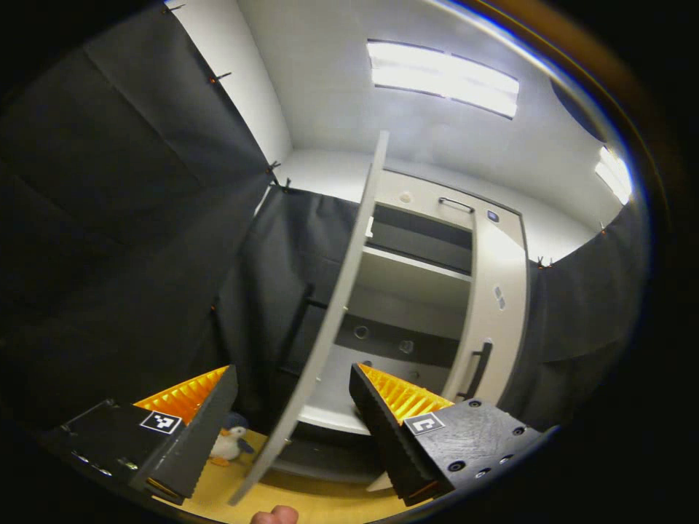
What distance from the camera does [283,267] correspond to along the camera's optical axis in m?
0.936

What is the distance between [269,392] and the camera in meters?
0.699

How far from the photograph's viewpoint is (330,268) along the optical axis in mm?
964

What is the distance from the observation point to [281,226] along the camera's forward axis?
100.9 cm

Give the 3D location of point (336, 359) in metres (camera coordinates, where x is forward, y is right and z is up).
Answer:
(0.624, -0.026, -0.319)

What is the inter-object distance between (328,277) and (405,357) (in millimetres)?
481

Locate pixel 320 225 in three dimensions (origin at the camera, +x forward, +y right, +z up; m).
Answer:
(1.035, -0.127, 0.185)

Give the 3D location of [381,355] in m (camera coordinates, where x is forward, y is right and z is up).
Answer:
(0.634, 0.106, -0.309)

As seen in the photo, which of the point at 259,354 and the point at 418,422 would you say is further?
the point at 259,354

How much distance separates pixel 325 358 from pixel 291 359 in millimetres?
699

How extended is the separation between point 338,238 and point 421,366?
2.224 ft

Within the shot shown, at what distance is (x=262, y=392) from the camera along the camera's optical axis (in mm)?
696

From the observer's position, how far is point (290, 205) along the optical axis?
1053 mm

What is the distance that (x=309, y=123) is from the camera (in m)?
1.862

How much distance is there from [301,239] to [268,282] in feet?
0.856

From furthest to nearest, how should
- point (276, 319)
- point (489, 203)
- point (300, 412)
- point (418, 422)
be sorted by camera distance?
1. point (276, 319)
2. point (489, 203)
3. point (300, 412)
4. point (418, 422)

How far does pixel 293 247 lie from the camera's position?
3.220 feet

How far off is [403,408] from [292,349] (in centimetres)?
79.5

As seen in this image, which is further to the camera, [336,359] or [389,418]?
[336,359]

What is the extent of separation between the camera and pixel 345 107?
161.0 cm

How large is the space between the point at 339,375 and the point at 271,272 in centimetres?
54.1

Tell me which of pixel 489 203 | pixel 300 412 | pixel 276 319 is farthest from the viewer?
pixel 276 319

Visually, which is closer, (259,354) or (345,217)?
(259,354)
